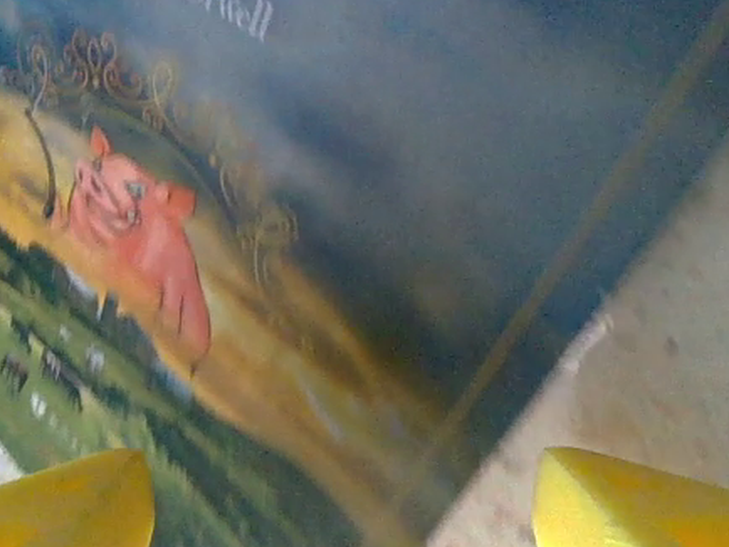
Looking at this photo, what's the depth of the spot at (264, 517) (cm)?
11.9cm

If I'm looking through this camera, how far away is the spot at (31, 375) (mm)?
145mm

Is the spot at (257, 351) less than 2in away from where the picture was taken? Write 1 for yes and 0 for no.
0

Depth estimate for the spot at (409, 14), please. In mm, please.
74mm

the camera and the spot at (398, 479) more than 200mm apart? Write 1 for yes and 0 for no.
0

